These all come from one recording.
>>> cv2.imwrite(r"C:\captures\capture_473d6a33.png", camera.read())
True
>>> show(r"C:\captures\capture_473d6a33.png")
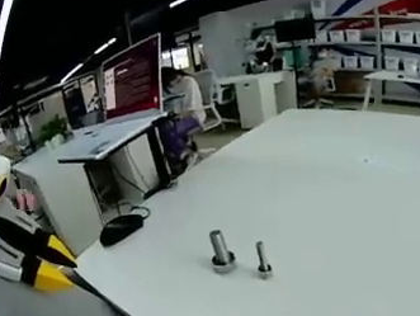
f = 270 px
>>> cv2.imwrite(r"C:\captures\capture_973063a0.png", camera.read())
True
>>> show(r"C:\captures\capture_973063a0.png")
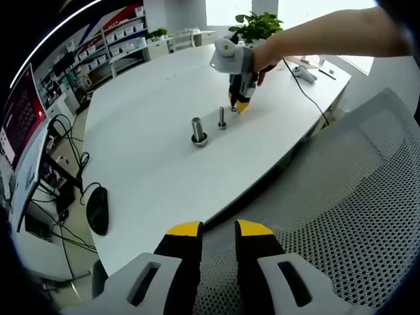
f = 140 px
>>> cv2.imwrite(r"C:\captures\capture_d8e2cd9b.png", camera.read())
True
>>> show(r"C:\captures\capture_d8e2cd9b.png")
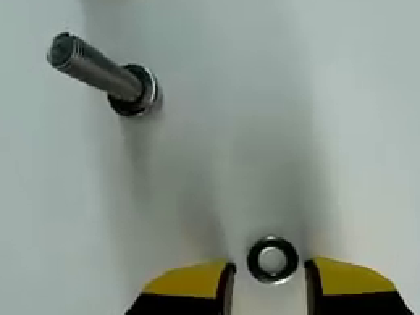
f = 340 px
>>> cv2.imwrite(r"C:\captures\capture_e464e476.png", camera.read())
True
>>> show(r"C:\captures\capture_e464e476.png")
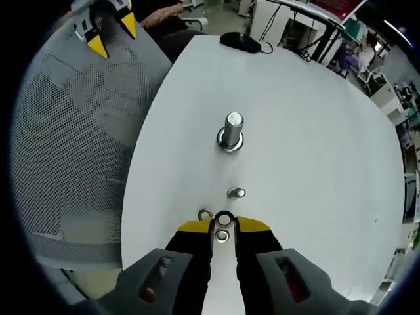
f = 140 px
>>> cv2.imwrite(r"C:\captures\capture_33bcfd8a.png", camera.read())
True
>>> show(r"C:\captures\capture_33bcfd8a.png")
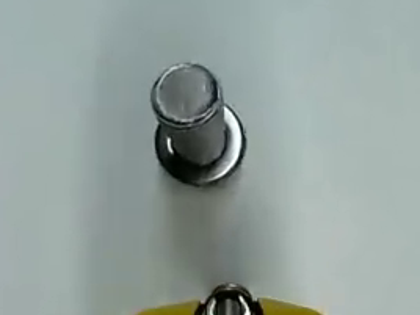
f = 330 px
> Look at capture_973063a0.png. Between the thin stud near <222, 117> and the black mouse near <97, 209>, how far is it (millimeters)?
358
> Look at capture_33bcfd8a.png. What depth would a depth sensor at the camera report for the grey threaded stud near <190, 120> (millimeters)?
85
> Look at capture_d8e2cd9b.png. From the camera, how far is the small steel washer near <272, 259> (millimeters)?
128
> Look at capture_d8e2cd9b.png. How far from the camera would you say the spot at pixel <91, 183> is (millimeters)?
138
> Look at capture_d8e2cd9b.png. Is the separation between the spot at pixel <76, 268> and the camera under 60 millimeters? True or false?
False
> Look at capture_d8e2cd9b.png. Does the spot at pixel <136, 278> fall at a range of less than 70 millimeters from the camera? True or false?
False
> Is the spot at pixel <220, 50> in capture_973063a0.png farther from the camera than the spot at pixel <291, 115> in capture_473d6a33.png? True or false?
False
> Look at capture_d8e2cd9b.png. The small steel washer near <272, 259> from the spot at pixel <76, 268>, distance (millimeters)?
85
